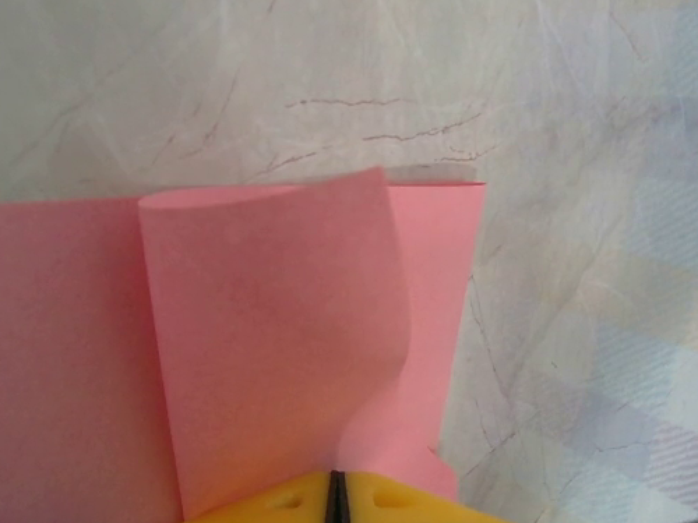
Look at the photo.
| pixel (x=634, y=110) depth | 15cm. |
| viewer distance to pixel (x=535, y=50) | 10cm. |
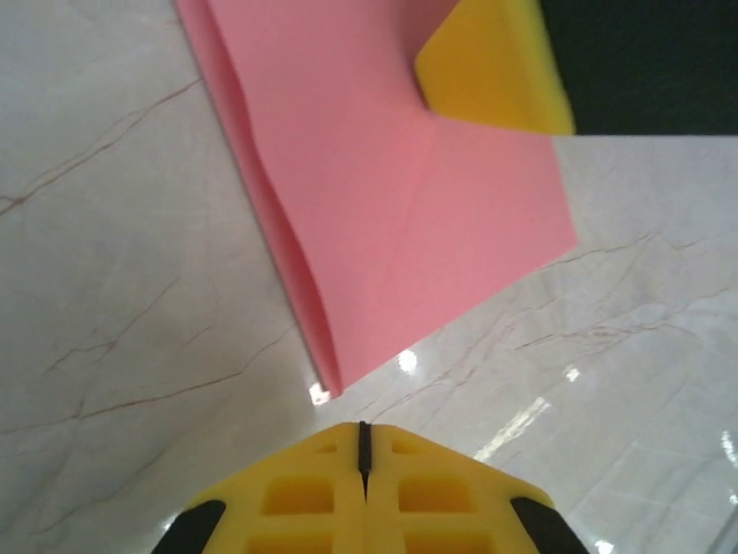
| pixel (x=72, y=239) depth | 8cm. |
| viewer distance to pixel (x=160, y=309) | 9cm. |
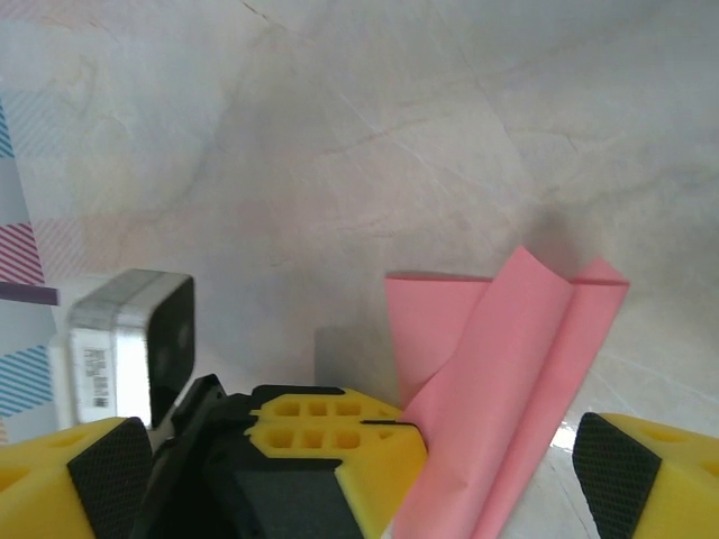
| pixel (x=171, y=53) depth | 24cm. |
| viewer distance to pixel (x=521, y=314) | 13cm. |
